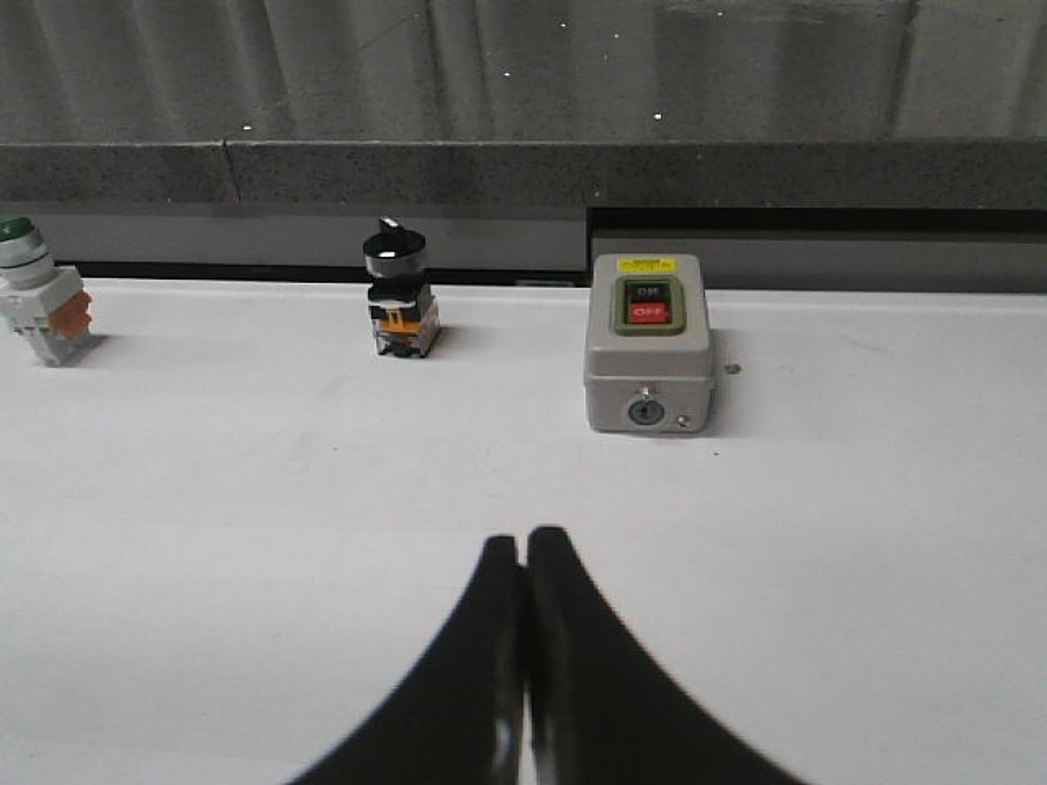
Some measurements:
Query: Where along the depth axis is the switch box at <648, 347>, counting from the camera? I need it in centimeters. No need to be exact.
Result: about 36 centimeters
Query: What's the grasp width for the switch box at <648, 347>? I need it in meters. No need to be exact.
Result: about 0.06 meters
